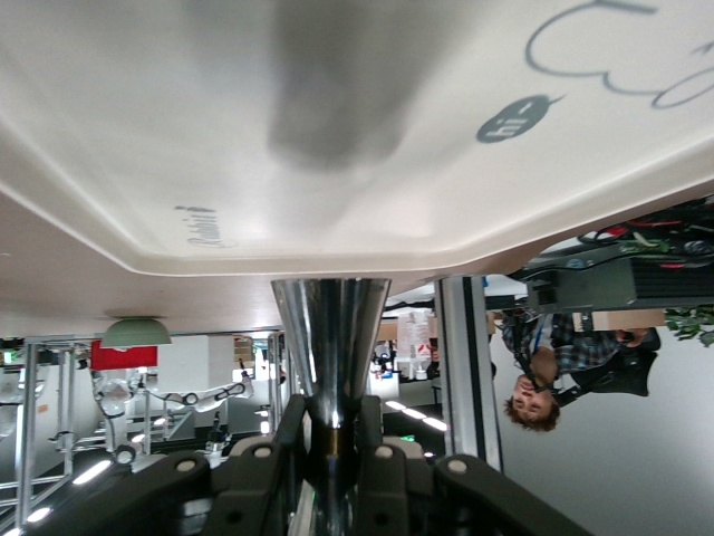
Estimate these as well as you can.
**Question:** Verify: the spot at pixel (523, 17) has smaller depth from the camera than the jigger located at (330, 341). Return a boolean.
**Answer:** True

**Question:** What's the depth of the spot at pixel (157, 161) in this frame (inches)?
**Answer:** 5.4

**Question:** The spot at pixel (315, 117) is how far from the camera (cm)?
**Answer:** 11.7

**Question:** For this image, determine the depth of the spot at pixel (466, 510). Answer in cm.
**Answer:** 10.2

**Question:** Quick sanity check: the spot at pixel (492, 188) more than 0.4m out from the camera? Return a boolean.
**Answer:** False

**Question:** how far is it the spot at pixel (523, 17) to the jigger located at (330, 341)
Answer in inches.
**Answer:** 3.7

